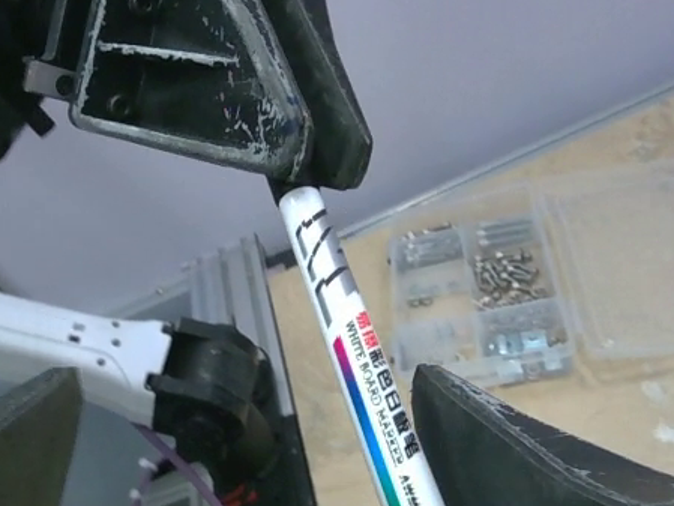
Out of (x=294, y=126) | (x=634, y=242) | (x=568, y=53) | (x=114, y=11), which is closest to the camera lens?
(x=294, y=126)

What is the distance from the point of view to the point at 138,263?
0.76 metres

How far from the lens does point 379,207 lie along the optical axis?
0.78 meters

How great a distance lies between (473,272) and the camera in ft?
2.01

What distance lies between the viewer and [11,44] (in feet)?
0.86

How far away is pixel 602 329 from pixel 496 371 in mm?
87

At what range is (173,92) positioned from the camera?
6.82 inches

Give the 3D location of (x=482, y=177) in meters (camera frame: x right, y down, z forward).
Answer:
(0.154, -0.080, 0.731)

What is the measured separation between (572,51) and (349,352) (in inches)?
26.67

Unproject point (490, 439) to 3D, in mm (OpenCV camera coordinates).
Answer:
(23, 28, 102)

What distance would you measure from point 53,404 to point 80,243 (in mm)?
652

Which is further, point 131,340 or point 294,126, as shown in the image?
point 131,340

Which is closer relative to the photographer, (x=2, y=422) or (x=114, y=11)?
(x=2, y=422)

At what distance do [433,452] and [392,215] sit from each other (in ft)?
2.02

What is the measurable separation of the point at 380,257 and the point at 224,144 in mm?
529

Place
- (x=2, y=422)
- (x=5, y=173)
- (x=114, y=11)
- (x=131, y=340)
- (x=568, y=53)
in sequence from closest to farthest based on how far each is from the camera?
1. (x=2, y=422)
2. (x=114, y=11)
3. (x=131, y=340)
4. (x=5, y=173)
5. (x=568, y=53)

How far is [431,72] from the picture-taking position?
694mm

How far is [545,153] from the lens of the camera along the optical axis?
698 mm

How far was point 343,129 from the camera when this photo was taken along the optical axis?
0.500 feet

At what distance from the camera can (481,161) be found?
778 millimetres

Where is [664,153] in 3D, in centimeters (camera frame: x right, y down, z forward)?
(29.7, -9.0, 64.2)

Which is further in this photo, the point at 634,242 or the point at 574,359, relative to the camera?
the point at 634,242

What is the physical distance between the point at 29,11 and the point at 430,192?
540 mm
